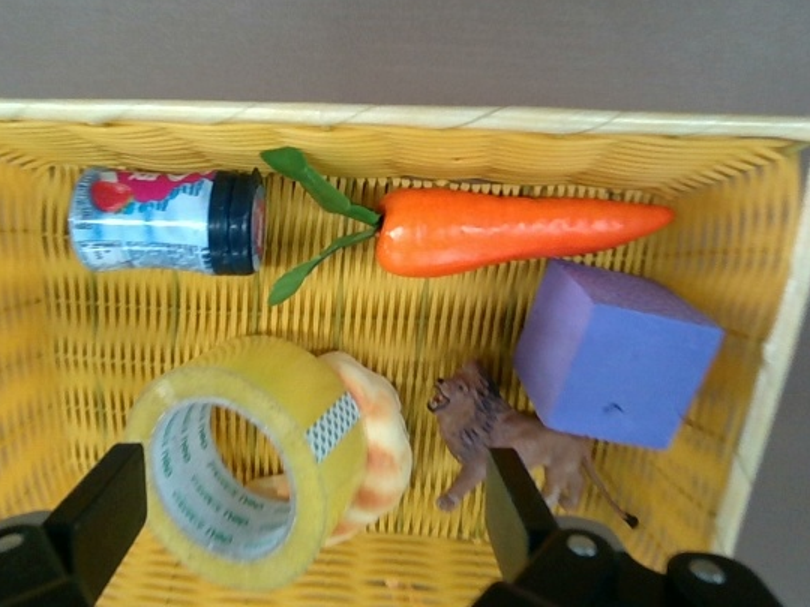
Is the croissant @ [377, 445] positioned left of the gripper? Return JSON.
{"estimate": false}
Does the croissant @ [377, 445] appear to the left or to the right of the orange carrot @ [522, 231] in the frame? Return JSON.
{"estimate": "left"}
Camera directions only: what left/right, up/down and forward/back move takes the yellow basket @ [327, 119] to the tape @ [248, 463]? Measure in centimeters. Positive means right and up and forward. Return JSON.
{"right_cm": -5.3, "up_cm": -17.6, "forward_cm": 12.0}
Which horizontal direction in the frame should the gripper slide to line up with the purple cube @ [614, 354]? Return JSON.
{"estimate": "right"}
